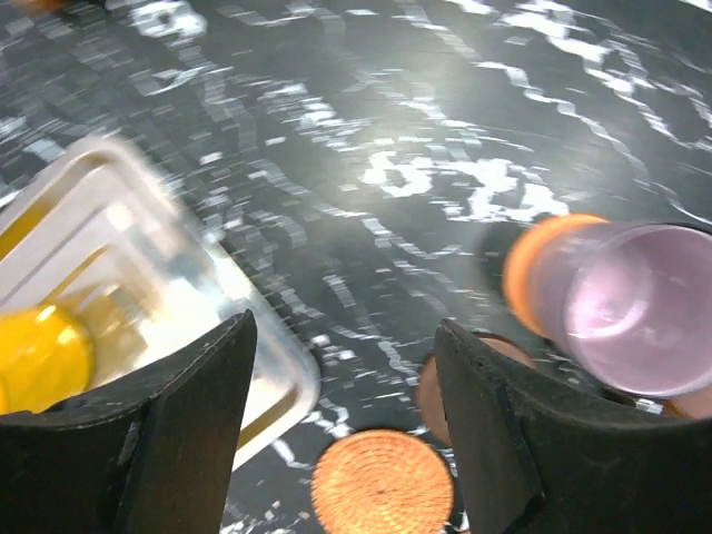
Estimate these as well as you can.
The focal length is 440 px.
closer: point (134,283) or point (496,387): Point (496,387)
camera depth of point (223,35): 296 millimeters
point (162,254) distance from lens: 321 millimeters
